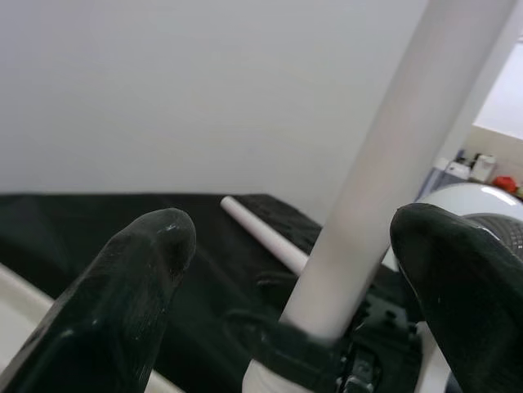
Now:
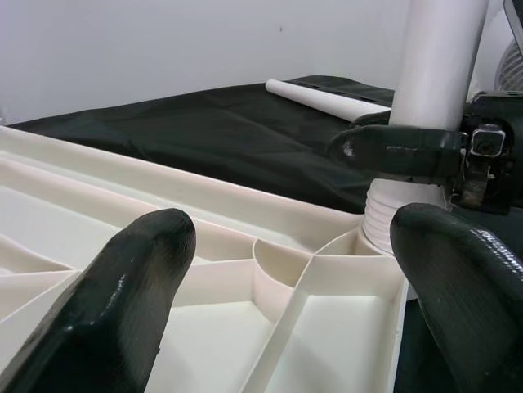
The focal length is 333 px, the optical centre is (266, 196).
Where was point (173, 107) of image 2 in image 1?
[127, 212]
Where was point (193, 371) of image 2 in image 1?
out of view
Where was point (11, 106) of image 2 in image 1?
out of view
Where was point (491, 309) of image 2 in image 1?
on the gripper
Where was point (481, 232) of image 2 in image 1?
on the gripper
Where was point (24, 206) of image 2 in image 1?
out of view
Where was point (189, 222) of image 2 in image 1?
on the gripper
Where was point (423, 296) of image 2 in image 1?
on the gripper
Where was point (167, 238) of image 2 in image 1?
on the gripper
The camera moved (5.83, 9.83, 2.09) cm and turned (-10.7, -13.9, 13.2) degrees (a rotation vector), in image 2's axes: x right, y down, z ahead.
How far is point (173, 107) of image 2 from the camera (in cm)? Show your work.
Same point in image 1: (127, 212)
Lens distortion: small
Without the rotation = (127, 212) rotated by (10.7, 13.9, -13.2) degrees = (214, 171)
Disparity in y = 171 - 107 = 64 px
Pixels from centre = 171 - 196 = -25 px
Depth = (focal length * move down - pixels from centre * move ahead) / disparity = (333 * 9.83 - (-25) * 2.09) / 64 = (3273.39 - (-52.25)) / 64 = 3325.64 / 64 = 52.0 cm
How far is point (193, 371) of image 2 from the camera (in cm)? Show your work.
Same point in image 1: out of view, so can't triangulate
Depth: about 16.1 cm
